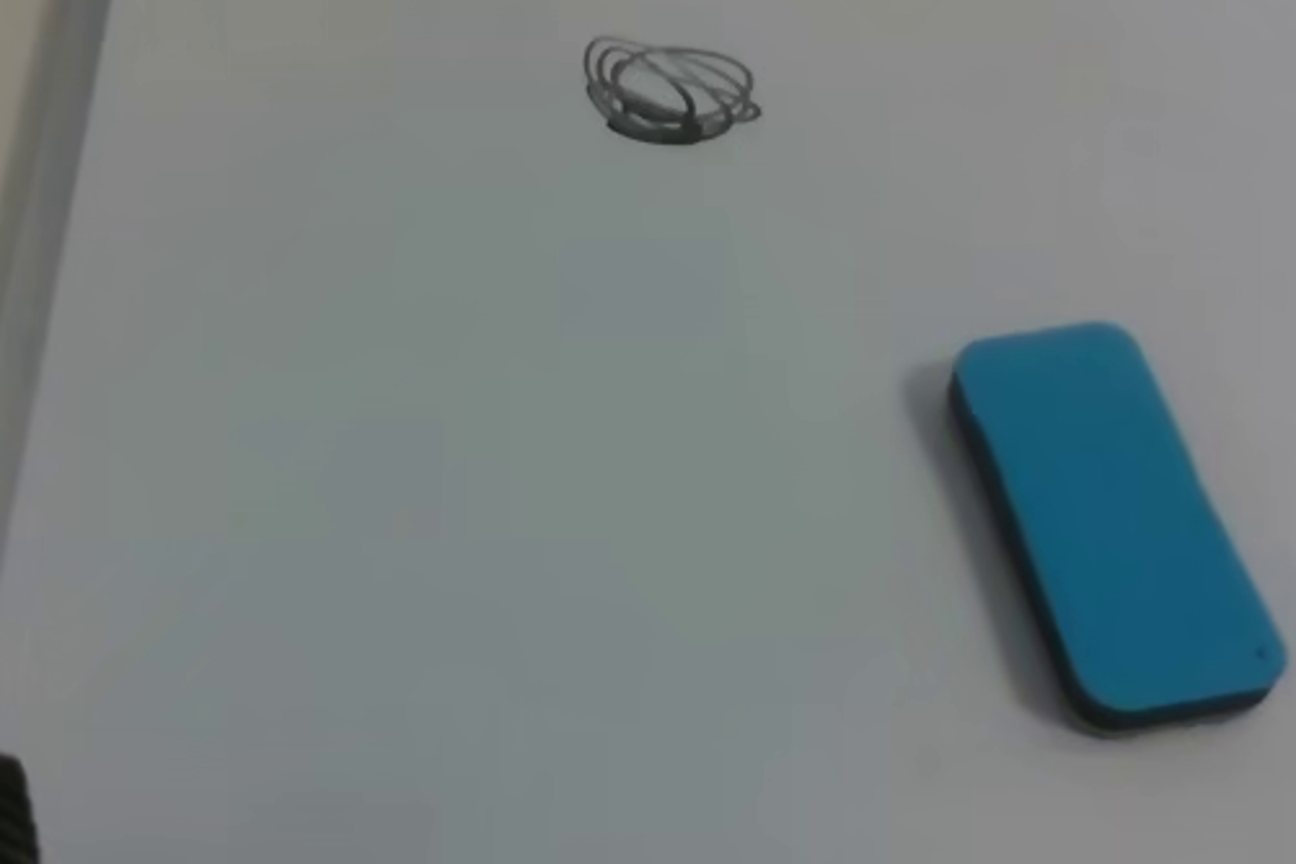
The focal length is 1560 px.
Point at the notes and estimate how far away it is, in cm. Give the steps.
Pixel: (671, 86)
Endpoints: (587, 83), (759, 108)
Apparent size = sqrt((759 - 587)^2 + (108 - 83)^2) = 174 px
Actual size ≈ 6.4 cm
Depth = focal length * actual size / apparent size = 1560 * 6.4 / 174 = 57.4 cm
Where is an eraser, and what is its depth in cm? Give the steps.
Pixel: (1118, 523)
Endpoints: (1014, 563), (1204, 488)
Apparent size = sqrt((1204 - 1014)^2 + (563 - 488)^2) = 204 px
Actual size ≈ 5.9 cm
Depth = focal length * actual size / apparent size = 1560 * 5.9 / 204 = 45.1 cm
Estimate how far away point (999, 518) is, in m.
0.47
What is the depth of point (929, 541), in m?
0.48
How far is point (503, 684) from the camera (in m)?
0.46
